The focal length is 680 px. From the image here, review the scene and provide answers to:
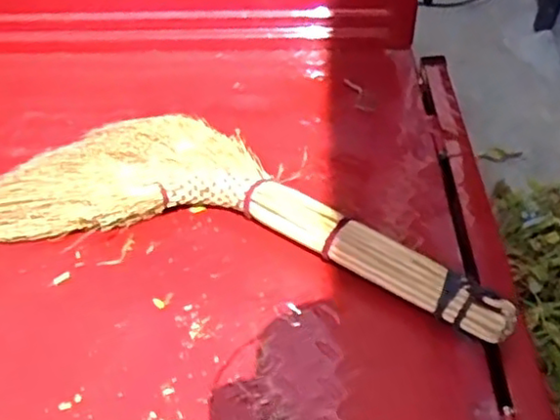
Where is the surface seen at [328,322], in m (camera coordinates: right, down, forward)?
(0.051, 0.119, 0.720)

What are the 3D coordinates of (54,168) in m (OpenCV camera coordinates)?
(-0.290, -0.053, 0.857)

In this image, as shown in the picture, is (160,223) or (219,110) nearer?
(160,223)

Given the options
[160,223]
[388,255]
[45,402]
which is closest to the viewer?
[45,402]

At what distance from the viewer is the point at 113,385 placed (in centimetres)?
67.2

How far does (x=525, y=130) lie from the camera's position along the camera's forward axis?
188.9 centimetres

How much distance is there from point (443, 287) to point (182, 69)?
2.042ft

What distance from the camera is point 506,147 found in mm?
1843

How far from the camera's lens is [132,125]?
0.915 metres

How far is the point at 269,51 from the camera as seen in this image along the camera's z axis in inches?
44.66

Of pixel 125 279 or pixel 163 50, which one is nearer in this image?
pixel 125 279

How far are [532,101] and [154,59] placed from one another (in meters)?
1.238

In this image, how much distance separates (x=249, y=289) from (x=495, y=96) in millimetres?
1411

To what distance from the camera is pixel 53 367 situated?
0.683 meters

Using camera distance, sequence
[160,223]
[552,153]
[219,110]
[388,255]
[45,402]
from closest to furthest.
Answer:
[45,402] < [388,255] < [160,223] < [219,110] < [552,153]

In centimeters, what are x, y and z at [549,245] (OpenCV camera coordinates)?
(59.8, 7.9, 153.7)

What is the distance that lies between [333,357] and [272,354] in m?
0.063

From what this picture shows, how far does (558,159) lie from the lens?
181.6 cm

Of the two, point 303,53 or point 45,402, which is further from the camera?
point 303,53

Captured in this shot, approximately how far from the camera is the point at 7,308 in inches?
29.32

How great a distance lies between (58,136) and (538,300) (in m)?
1.001

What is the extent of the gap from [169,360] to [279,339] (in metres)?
0.115

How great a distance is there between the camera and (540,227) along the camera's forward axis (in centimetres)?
158.2
